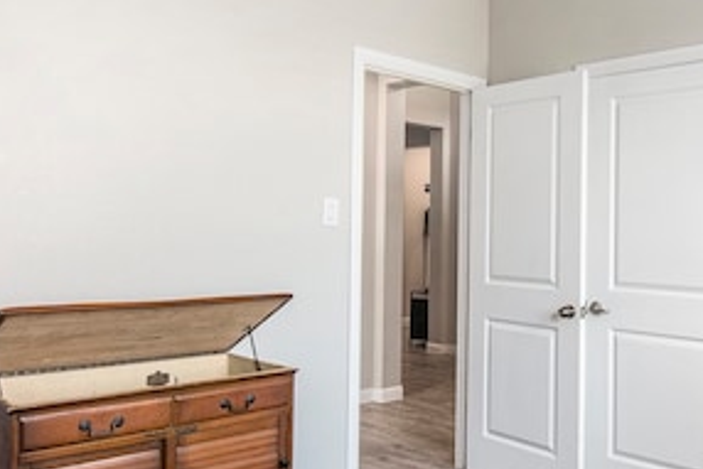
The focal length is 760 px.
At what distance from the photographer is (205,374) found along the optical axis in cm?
300

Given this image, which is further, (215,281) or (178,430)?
(215,281)

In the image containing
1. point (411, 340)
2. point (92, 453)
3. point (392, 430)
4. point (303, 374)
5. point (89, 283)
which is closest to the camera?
point (92, 453)

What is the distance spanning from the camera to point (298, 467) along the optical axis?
339 cm

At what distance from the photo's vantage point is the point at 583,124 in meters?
3.40

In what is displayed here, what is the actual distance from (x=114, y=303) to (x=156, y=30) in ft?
3.41

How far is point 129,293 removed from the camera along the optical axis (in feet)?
9.64

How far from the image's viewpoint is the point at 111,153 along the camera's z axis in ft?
9.48

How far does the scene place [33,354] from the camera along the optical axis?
2.61 meters

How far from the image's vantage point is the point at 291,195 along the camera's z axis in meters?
3.34

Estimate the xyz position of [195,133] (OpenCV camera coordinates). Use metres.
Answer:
(-0.58, -0.40, 3.08)

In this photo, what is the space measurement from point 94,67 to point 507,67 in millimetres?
2089

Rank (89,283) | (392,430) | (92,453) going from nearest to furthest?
1. (92,453)
2. (89,283)
3. (392,430)

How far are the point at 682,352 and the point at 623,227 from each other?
630 mm

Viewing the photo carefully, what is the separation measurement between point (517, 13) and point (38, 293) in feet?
8.63

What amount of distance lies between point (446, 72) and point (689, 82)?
4.16ft

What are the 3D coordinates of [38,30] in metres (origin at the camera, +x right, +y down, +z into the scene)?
(-1.02, -0.69, 2.73)

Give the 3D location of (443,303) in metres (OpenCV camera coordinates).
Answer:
(0.98, 0.71, 7.81)

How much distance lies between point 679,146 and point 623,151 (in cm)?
29

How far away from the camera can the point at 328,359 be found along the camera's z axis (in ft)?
11.4

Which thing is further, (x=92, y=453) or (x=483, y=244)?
(x=483, y=244)

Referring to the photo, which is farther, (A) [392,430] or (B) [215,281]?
(A) [392,430]

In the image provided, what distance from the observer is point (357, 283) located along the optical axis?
3.58 m
